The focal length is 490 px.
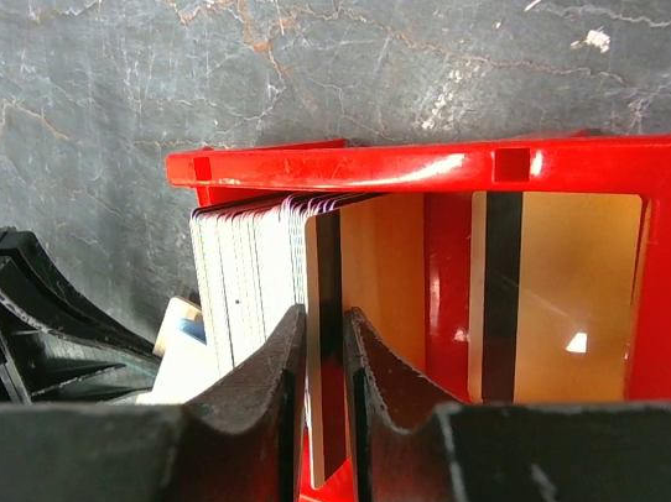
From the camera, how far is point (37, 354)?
24.8cm

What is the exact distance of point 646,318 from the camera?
9.1cm

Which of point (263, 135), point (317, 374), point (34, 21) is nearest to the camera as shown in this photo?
point (317, 374)

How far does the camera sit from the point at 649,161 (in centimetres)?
8.5

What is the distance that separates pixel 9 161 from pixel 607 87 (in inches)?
15.38

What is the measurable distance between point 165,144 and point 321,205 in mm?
157

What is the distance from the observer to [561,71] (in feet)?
0.523

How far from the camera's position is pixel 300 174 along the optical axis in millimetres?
136

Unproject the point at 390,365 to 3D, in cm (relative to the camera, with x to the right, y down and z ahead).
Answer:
(1.1, 2.3, 9.6)

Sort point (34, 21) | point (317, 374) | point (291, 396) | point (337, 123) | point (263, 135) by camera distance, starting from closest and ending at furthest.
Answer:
1. point (291, 396)
2. point (317, 374)
3. point (337, 123)
4. point (263, 135)
5. point (34, 21)

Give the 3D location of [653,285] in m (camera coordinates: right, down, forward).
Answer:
(0.058, 0.006, 0.088)

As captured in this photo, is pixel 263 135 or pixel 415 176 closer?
pixel 415 176

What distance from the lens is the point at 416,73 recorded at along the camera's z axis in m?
0.185

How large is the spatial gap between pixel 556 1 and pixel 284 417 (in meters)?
0.154

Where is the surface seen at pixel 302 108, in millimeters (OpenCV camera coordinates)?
(-14, -63, 214)

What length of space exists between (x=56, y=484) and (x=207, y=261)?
5.66 inches

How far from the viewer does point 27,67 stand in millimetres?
317

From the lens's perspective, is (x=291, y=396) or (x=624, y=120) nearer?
(x=291, y=396)

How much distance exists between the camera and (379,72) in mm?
192

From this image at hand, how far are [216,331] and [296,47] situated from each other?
12.4cm

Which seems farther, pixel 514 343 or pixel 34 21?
pixel 34 21

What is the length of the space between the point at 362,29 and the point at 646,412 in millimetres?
186

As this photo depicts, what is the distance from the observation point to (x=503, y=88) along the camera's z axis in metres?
0.170
